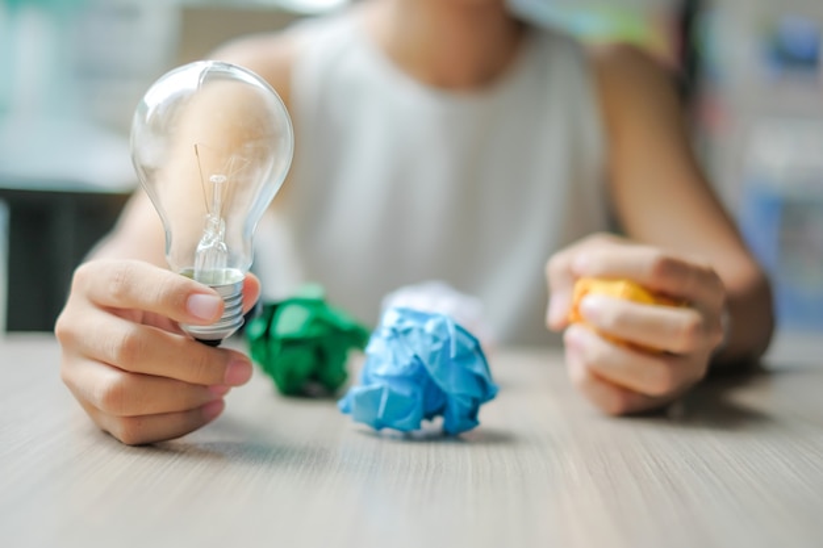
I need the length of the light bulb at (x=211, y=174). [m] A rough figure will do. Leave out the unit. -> 0.11
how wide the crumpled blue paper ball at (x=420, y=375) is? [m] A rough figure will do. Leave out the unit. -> 0.07
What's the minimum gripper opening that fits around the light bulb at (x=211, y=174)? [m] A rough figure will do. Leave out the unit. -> 0.06
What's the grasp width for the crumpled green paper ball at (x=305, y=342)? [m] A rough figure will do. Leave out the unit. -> 0.06
